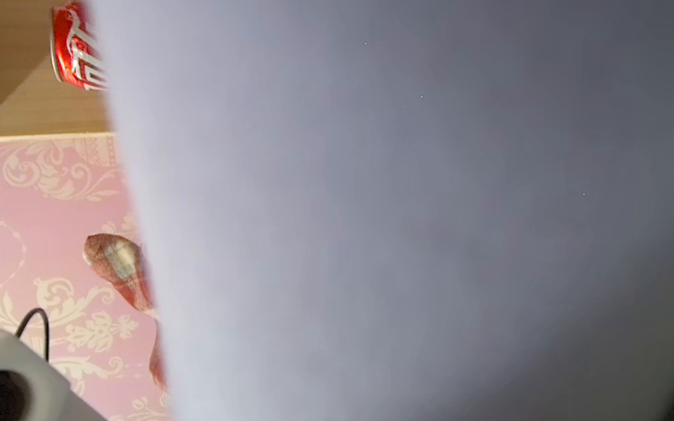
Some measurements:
What depth does the camera see the point at (68, 74) at (m)? around 0.370 m
From where this photo was taken, how far away is the point at (42, 284) (m)? around 0.714 m
Under 0.55 m from the camera, the point at (123, 224)? no
How far back from the lens is the point at (30, 38) (m)? around 0.471 m
Order the point at (13, 132) and the point at (1, 158) by distance to the camera: which is closest? the point at (13, 132)
How far into the scene is the point at (86, 338), counting from the camera (m)? around 0.732 m
I'd like to know the distance between the point at (30, 38) and the point at (1, 158). I need it in m. around 0.308 m
